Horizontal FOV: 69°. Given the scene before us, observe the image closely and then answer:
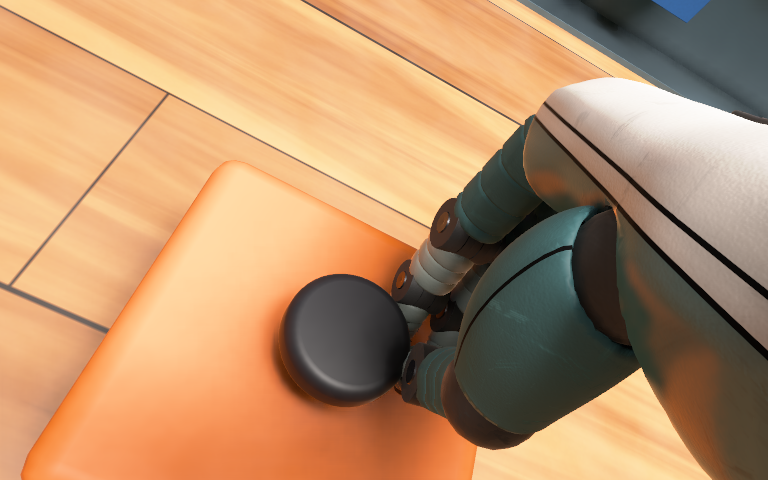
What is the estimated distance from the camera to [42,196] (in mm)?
268

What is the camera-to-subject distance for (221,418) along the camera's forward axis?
166mm

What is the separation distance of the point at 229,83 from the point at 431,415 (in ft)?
0.812

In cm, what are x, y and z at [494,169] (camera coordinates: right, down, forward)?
(2.9, -1.8, 14.7)

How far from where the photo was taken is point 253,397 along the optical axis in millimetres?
172

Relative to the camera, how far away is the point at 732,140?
7.4 cm

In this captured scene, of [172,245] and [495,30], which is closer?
[172,245]

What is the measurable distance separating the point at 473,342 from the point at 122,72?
0.968ft

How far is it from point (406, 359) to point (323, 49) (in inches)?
11.49

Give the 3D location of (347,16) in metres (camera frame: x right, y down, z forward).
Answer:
(-0.028, -0.170, 0.428)

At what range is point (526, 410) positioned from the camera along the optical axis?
0.339 ft

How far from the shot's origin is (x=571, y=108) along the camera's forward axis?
115 mm

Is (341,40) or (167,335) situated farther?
(341,40)

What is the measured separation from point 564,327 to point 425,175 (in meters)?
0.295

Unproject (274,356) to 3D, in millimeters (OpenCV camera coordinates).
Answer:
(-35, 37, 181)

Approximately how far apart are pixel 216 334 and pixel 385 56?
0.990 ft

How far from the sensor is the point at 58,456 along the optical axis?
0.478ft

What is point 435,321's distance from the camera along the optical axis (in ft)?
0.607

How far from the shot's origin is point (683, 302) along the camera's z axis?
0.064m

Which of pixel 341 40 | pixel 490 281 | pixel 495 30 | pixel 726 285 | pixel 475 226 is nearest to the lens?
pixel 726 285

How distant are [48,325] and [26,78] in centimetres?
13.9

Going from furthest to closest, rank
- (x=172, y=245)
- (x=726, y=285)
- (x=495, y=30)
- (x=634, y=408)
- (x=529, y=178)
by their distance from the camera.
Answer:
(x=495, y=30) > (x=634, y=408) > (x=172, y=245) > (x=529, y=178) > (x=726, y=285)

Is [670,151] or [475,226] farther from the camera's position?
[475,226]
